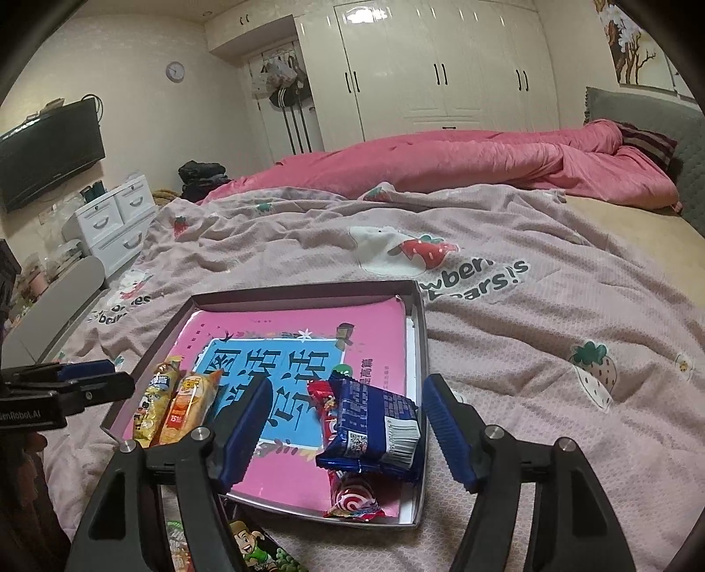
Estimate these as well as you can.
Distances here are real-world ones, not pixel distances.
The distance of the spot at (247, 113) from the spot at (409, 147) is about 3.02 metres.
As far as I can tell, the spot at (297, 280) is 0.37 metres from the camera.
In camera coordinates, the spot at (236, 505) has a depth of 0.12 metres.
